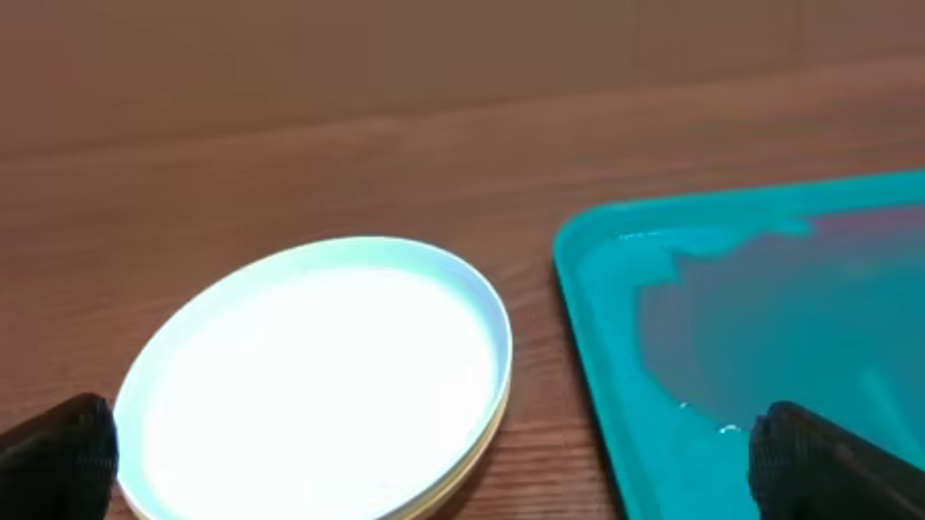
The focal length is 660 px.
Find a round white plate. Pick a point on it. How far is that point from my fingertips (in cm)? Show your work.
Where the fingertips would meet: at (430, 430), depth ≈ 9.5 cm
Round white plate: at (314, 391), depth ≈ 31.5 cm
Forward = object depth - fingertip depth = 31.5 - 9.5 = 22.0 cm
Right of the fingertips ≈ -5.8 cm
Down from the fingertips ≈ 5.9 cm
Straight-line distance = √(forward² + right² + down²) = √(22.0² + (-5.8)² + 5.9²) = 23.5 cm
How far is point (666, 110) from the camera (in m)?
0.546
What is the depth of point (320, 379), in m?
0.321
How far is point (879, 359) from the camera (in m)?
0.294
